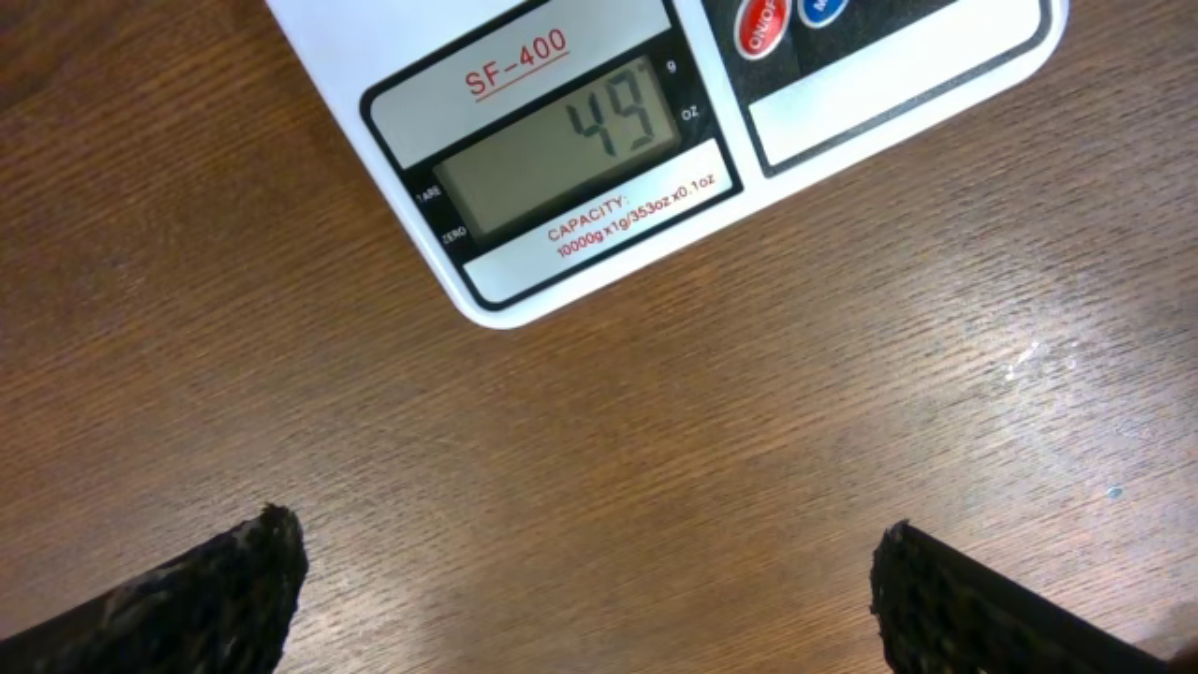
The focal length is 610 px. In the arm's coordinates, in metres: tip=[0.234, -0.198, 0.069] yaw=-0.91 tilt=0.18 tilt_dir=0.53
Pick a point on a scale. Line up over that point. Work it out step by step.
Scale: at (575, 130)
Spot straight below the gripper: (593, 380)
Gap right in the image ≈ -0.005 m
Gap up in the image ≈ 0.066 m
Image right, in the arm's axes = (cos(yaw), sin(yaw)) = (cos(-0.91), sin(-0.91)) = (0.614, -0.790)
Image up, in the arm's axes = (-sin(yaw), cos(yaw)) = (0.790, 0.614)
Move = gap right × image right + gap up × image up = -0.005 × (0.614, -0.790) + 0.066 × (0.790, 0.614) = (0.049, 0.044) m
New position = tip + move = (0.234, -0.198) + (0.049, 0.044) = (0.283, -0.154) m
Length of the move = √(0.049² + 0.044²) = 0.066 m
Lined up already (within 0.02 m)? 0.066 ≥ 0.02, so no
